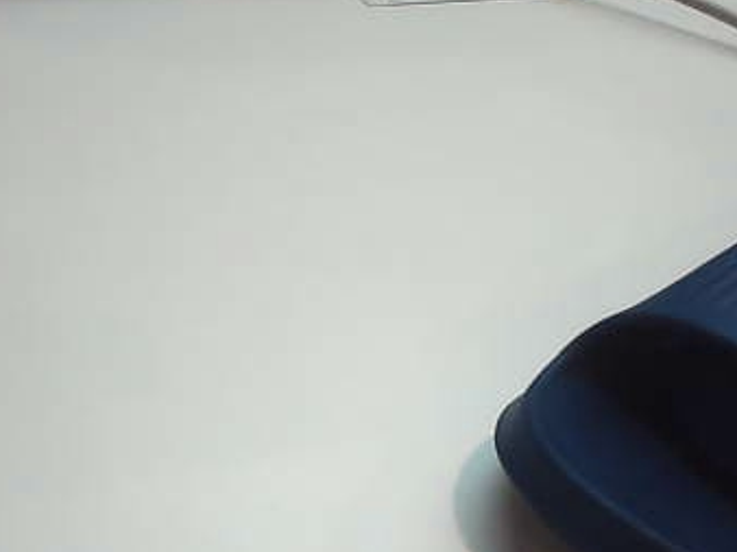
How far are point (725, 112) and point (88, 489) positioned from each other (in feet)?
1.15

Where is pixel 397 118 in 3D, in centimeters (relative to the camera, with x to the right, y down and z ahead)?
(1.3, -7.0, 45.0)

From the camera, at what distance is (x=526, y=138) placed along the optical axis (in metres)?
0.44

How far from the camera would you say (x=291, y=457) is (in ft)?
0.90

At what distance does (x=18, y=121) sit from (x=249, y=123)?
0.10 m

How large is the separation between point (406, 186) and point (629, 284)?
99 mm

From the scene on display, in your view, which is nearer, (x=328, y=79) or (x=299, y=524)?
(x=299, y=524)

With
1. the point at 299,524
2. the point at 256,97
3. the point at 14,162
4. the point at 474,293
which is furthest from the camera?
the point at 256,97

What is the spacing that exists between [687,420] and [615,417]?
0.061 ft

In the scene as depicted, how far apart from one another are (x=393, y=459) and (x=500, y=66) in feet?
0.93

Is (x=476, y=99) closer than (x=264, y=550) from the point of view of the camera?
No

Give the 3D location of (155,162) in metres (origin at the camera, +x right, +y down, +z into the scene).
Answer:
(-0.086, -0.045, 0.405)

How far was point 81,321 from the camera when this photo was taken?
1.041 feet

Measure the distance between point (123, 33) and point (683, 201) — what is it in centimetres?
28.5

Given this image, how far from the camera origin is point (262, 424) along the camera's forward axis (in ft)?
0.93

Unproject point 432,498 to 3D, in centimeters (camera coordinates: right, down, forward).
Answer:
(1.7, 6.0, 26.3)

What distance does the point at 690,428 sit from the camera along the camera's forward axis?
0.26m

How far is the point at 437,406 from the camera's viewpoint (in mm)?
294

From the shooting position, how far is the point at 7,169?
1.289 ft

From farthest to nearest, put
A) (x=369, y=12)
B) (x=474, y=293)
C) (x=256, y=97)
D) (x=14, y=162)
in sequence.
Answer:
(x=369, y=12) > (x=256, y=97) > (x=14, y=162) > (x=474, y=293)

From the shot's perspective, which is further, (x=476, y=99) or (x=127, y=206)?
(x=476, y=99)

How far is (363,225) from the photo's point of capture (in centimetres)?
37.4

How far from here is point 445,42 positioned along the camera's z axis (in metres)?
0.53
